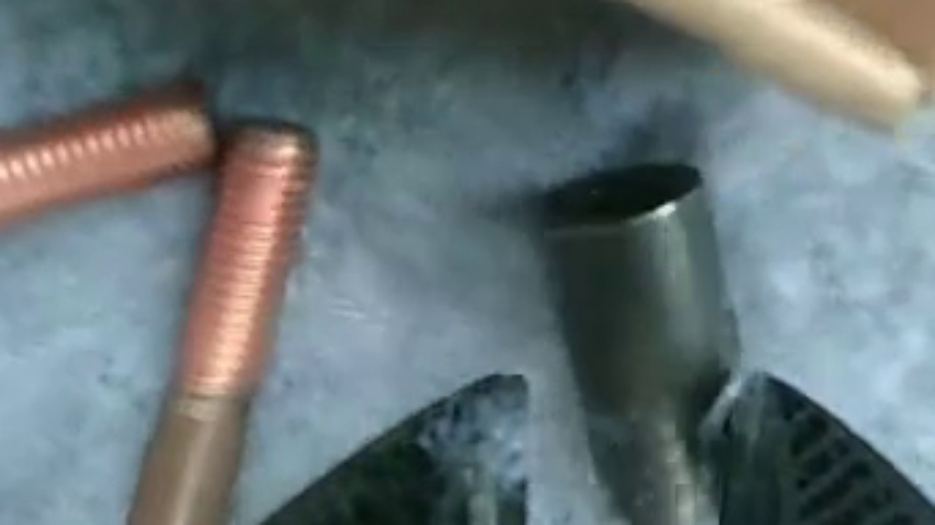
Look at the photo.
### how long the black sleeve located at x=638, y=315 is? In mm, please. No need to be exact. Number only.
36

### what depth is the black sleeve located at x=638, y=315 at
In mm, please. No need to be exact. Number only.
118

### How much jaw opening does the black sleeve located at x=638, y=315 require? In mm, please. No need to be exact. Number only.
17

